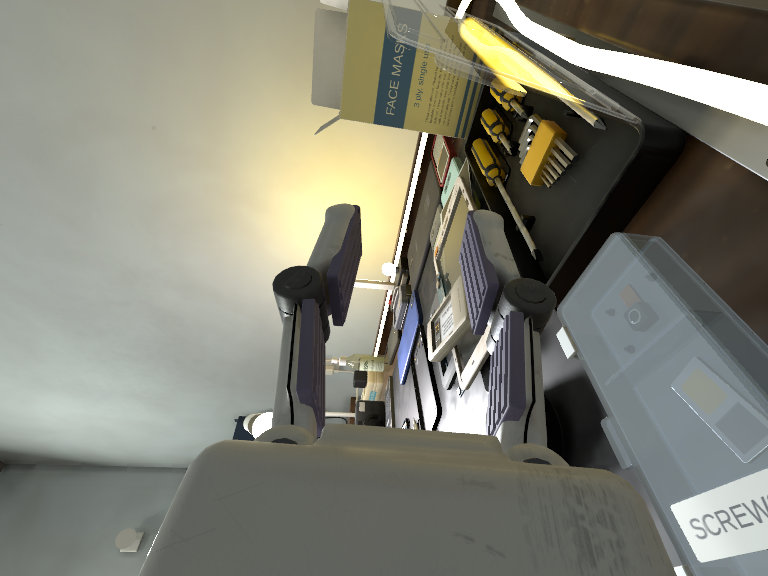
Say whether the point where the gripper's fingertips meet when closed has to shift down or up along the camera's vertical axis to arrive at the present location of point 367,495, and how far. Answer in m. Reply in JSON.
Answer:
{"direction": "down", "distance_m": 0.043}

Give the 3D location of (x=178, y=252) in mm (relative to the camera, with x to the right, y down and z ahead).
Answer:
(-537, -93, 910)

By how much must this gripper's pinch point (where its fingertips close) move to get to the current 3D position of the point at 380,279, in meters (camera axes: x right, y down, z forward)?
(-0.021, -0.011, 0.862)

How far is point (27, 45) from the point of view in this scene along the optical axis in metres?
0.592

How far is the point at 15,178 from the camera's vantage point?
757mm

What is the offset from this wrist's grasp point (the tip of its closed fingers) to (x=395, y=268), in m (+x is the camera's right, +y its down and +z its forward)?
(0.011, -0.023, 0.526)

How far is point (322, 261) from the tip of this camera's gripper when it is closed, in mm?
39

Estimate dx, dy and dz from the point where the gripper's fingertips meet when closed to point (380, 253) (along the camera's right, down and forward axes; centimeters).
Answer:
(-2.0, -7.8, 79.5)

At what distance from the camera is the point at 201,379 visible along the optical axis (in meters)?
1.345

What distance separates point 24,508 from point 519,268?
2710mm

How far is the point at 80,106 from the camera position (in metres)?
0.661

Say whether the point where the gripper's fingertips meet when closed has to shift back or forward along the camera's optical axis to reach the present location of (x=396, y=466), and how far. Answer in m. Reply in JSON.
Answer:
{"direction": "back", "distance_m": 0.082}

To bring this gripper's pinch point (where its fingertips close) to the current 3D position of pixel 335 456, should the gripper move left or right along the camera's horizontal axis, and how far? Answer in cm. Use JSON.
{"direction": "left", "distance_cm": 1.8}

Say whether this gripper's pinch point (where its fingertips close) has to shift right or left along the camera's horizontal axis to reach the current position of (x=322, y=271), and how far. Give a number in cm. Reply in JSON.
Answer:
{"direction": "left", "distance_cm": 3.0}

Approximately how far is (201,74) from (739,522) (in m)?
0.816

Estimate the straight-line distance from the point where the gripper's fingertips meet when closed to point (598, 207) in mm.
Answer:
87

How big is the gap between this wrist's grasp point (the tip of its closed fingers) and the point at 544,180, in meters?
0.131

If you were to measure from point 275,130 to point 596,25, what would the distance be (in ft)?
2.129

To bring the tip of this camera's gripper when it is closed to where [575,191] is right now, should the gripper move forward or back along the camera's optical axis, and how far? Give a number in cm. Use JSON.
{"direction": "forward", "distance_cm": 5.8}

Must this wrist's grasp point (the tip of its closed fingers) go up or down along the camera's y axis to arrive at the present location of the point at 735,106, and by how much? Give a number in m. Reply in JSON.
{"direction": "up", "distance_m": 0.036}
